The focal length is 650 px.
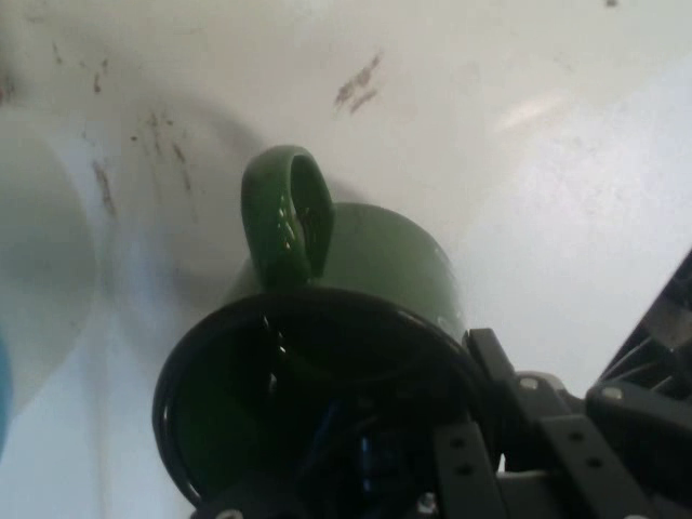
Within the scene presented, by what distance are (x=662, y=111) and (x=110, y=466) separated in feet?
0.927

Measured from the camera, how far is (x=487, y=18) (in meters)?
0.260

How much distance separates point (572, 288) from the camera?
0.284 m

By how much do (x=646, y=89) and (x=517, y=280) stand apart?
9.3 cm

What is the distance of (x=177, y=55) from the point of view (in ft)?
0.858

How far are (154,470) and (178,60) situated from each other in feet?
0.593

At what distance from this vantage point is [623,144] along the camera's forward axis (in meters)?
0.272

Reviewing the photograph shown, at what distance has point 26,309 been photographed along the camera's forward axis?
282 millimetres

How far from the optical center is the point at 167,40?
0.260 m

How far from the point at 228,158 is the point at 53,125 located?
0.070 meters

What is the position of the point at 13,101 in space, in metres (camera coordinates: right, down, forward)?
(-0.133, -0.063, 0.263)

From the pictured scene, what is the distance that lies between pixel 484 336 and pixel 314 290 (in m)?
0.056

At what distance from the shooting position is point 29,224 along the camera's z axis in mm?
274

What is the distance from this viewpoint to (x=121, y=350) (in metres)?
0.287

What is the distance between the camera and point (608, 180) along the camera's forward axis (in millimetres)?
275

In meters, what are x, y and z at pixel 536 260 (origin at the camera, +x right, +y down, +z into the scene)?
(0.081, 0.001, 0.281)

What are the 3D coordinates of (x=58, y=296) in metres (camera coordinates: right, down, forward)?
(-0.123, 0.016, 0.281)

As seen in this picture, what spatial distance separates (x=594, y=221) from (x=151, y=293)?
0.191 m
